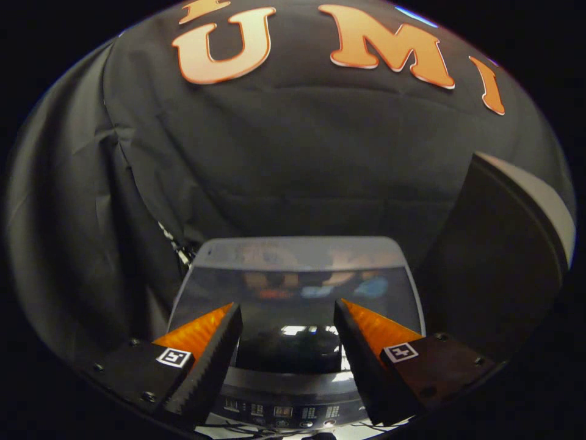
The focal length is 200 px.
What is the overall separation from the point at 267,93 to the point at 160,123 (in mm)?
381

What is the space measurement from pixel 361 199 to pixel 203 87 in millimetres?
633

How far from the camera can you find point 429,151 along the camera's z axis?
1.490 feet

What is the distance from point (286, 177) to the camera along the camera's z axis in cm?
58.0

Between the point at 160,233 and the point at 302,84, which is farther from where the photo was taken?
the point at 160,233

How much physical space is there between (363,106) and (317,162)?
9.18 inches

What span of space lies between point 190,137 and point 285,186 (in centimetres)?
36.4

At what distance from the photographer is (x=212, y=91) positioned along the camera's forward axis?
1.324ft

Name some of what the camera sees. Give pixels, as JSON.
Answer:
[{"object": "grey plastic washing machine", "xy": [293, 391]}]

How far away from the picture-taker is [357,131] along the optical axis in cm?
45.9

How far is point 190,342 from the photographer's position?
79 mm

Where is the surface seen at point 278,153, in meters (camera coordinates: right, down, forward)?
(-0.041, -0.218, 0.529)

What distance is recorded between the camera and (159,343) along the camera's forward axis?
69mm

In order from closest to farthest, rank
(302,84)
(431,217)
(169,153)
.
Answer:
(302,84) → (169,153) → (431,217)

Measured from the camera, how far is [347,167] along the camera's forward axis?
0.535 m

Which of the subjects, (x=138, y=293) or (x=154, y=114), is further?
(x=138, y=293)

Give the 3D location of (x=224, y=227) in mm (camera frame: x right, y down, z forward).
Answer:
(-272, 34, 749)

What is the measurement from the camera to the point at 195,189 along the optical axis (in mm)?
643
